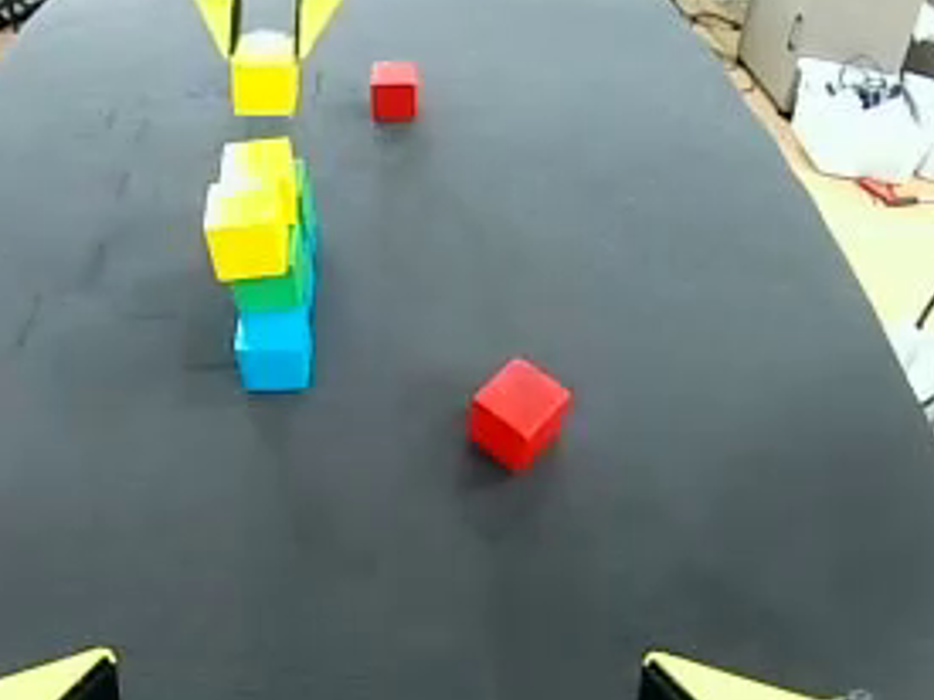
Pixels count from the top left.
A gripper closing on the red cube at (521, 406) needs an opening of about 1.5 inches.
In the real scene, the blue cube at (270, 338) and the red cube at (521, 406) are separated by 4.5 inches, point to point.
